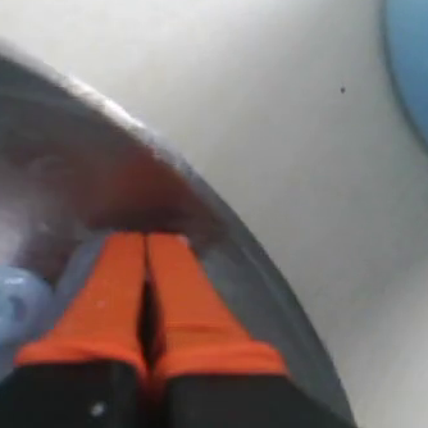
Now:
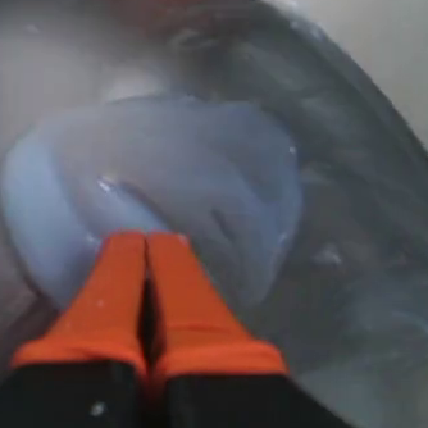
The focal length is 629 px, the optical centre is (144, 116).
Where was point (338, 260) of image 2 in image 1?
hidden
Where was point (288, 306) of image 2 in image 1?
out of view
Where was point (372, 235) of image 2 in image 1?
hidden
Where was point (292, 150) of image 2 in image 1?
hidden
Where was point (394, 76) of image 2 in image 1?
[267, 205]
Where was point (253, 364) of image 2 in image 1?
on the gripper
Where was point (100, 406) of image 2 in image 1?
on the gripper
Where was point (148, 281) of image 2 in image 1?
on the gripper
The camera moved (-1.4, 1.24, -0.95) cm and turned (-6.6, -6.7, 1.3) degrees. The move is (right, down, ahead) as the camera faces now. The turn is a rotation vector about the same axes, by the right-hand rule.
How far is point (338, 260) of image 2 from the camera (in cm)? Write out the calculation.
Match in image 1: hidden, so can't triangulate
Depth by eye ≈ 14.0 cm
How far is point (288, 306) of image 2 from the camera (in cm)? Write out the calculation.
Match in image 1: out of view, so can't triangulate
Depth by eye ≈ 13.6 cm
